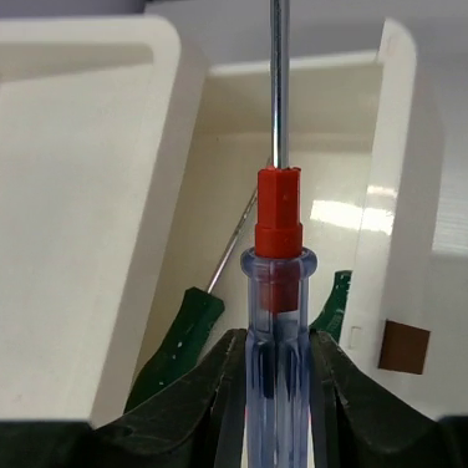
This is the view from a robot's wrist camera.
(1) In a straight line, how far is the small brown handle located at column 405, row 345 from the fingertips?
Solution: Close to 78 millimetres.
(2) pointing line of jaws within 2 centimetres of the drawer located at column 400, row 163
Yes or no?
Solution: No
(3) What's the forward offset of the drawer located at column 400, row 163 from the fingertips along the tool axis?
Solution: 72 millimetres along the approach axis.
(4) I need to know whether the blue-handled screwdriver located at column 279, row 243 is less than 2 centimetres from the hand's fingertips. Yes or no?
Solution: No
